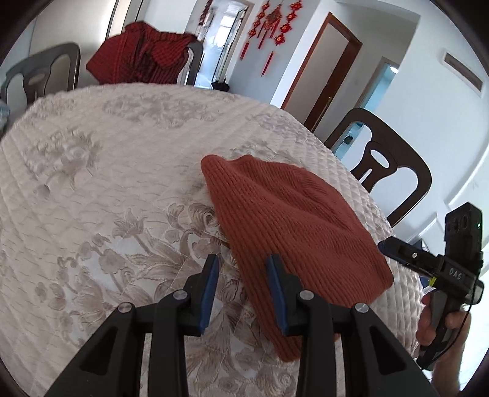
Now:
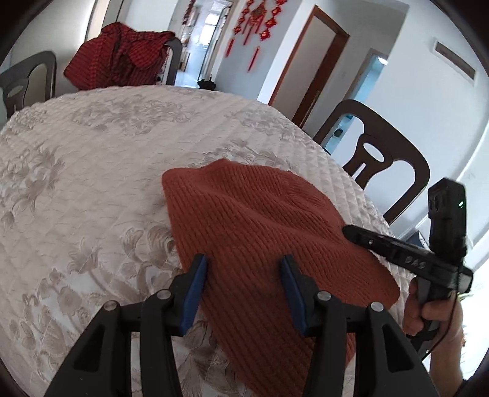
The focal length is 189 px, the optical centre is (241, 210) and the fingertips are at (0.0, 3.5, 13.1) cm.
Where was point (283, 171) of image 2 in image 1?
[298, 168]
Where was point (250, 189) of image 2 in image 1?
[271, 180]
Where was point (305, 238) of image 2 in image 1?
[317, 218]
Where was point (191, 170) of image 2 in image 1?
[225, 161]
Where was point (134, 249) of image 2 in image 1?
[176, 220]
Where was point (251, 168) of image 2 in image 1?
[271, 164]
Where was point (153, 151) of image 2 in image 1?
[187, 143]
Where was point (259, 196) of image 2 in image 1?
[279, 186]
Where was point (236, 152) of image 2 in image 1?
[258, 150]
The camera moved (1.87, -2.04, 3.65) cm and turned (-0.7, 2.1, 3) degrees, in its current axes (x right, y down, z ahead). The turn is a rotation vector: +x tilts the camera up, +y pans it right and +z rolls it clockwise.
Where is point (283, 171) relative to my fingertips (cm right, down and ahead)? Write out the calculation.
Match in image 1: (298, 168)
Lens distortion: small
Without the rotation = (298, 168) rotated by (0.7, -2.1, -3) degrees = (288, 163)
Disparity in y = 163 - 171 = -8 px, too small to triangulate
Depth by eye ≈ 20.2 cm
Right of the camera ≈ 4.7 cm
Down from the camera ≈ -4.3 cm
From the fingertips = (right, down, depth) - fingertips = (4.7, -4.3, 20.2) - (0.0, 3.5, 13.1) = (4.7, -7.8, 7.1) cm
Between the fingers? no
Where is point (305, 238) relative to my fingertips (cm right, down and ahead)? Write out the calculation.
Match in image 1: (317, 218)
Lens distortion: small
Without the rotation = (317, 218) rotated by (0.7, -2.1, -3) degrees = (309, 212)
Disparity in y = 212 - 238 = -26 px
Pixels from centre = 212 - 210 = 2 px
Depth = (focal length · move down - pixels from centre · move ahead) / disparity = (189 · (-2.04) - 2 · 3.65) / (-26) = (-385.56 - 7.3) / (-26) = -392.86 / (-26) = 15.1 cm
Right of the camera ≈ 5.4 cm
Down from the camera ≈ 2.4 cm
From the fingertips = (right, down, depth) - fingertips = (5.4, 2.4, 15.1) - (0.0, 3.5, 13.1) = (5.4, -1.1, 2.0) cm
Between the fingers? no
